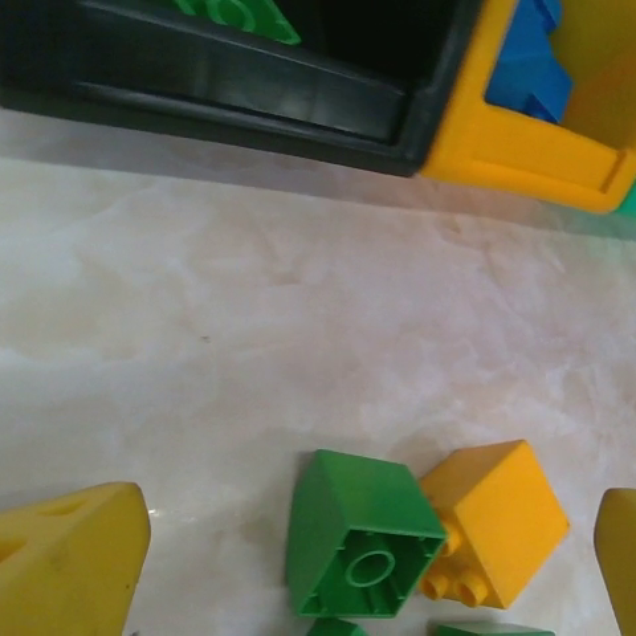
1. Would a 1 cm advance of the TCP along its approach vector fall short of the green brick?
yes
